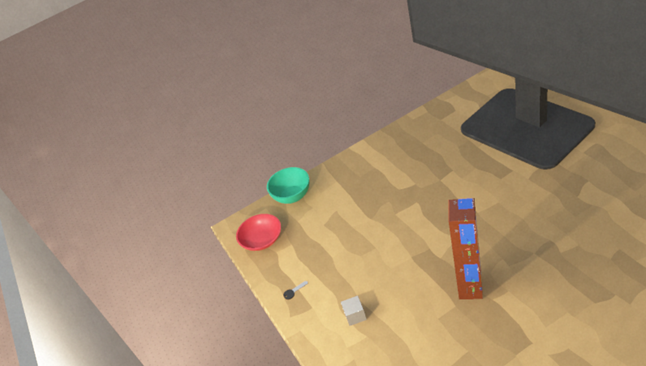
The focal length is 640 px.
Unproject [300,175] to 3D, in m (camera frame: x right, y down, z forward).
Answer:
(-0.046, -0.015, 1.313)

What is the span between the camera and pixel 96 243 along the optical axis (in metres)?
2.246

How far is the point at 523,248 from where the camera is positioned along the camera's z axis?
1088 millimetres

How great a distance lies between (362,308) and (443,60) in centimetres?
172.0

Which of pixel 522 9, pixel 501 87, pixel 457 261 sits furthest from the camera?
pixel 501 87

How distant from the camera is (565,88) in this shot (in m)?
1.147

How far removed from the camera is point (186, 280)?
2029 mm

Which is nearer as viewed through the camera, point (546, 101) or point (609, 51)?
point (609, 51)

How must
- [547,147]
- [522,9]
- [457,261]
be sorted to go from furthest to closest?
[547,147], [522,9], [457,261]

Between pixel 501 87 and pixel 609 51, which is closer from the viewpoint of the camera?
pixel 609 51

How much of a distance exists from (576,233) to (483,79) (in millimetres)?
480

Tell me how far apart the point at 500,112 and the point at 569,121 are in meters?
0.137

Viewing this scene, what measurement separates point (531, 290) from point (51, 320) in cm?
72.5

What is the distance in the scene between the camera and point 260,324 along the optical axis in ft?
6.048

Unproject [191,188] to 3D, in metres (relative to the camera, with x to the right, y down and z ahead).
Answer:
(-0.480, 0.021, 2.343)

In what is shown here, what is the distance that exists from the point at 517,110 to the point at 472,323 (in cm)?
48.8

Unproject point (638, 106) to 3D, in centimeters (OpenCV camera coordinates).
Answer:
(51.7, -12.5, 105.4)

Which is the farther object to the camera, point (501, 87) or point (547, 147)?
point (501, 87)

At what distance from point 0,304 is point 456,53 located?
1.723m

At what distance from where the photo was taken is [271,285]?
1.154 meters

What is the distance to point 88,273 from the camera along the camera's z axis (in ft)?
7.061

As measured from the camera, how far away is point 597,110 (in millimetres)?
1284

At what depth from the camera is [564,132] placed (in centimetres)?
124.7
